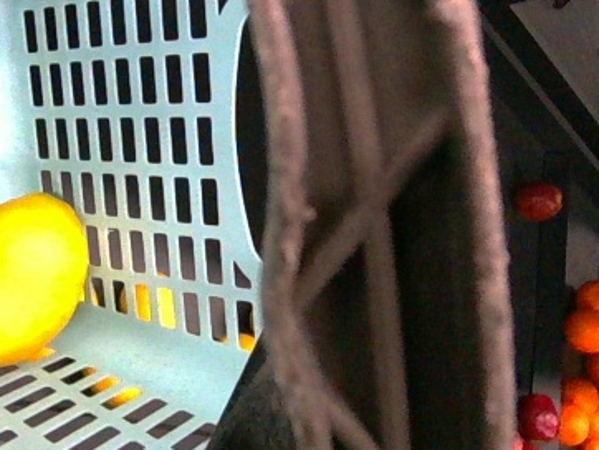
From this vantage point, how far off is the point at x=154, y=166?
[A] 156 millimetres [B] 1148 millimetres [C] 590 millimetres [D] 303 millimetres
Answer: D
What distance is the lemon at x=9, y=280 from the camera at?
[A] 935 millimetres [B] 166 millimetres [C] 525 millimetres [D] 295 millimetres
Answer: D
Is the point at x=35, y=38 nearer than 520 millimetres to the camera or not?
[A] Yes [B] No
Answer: A
